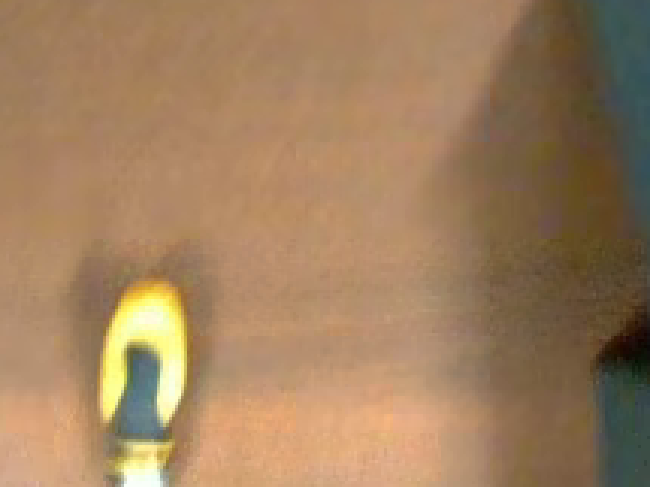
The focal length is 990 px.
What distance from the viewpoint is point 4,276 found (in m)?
0.398

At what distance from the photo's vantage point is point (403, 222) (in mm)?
409

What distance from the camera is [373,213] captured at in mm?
408

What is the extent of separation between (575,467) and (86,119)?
241mm

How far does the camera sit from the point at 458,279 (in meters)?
0.411

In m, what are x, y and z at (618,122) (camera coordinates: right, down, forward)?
(0.099, -0.042, 0.376)

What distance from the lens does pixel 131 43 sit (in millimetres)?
401

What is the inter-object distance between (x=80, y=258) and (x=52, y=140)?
5.1cm

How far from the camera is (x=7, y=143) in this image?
1.306 feet

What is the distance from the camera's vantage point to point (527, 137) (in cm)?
41.2

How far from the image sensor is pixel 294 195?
406 mm

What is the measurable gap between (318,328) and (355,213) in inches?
1.91

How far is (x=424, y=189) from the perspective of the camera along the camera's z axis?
0.410m

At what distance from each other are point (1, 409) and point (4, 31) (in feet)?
0.524

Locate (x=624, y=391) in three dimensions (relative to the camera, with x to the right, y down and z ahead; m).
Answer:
(0.106, 0.055, 0.387)

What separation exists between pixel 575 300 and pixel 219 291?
13.9cm

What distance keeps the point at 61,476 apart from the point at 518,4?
0.264 metres

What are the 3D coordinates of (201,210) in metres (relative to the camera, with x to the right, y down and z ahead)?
(-0.051, -0.014, 0.404)
